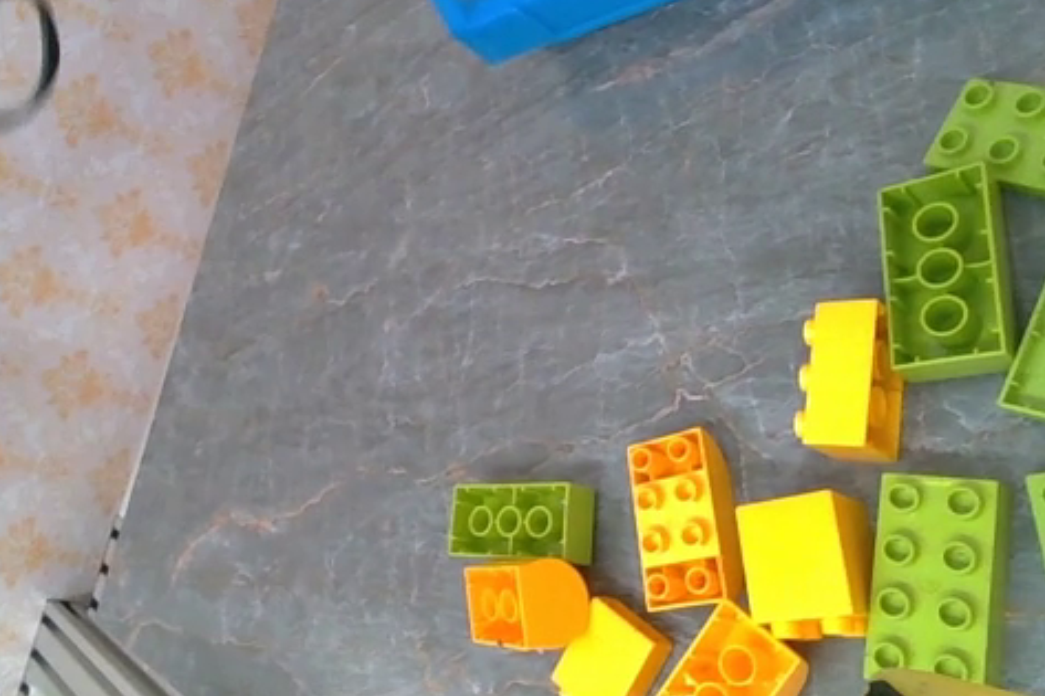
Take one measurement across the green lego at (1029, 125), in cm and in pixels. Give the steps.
Actual size ≈ 3.2 cm
Edge pixels: (1021, 186), (1035, 88)
Apparent size = √((1035 − 1021)² + (186 − 88)²) = 99 px
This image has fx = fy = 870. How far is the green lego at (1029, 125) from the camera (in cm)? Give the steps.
Distance from the camera = focal length × actual size ÷ apparent size = 870 × 3.2 ÷ 99 = 28.1 cm
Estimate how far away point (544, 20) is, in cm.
40.4
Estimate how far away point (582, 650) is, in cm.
33.5
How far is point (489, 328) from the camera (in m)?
0.43
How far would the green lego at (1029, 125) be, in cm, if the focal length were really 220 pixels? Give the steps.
Distance from the camera = focal length × actual size ÷ apparent size = 220 × 3.2 ÷ 99 = 7.1 cm
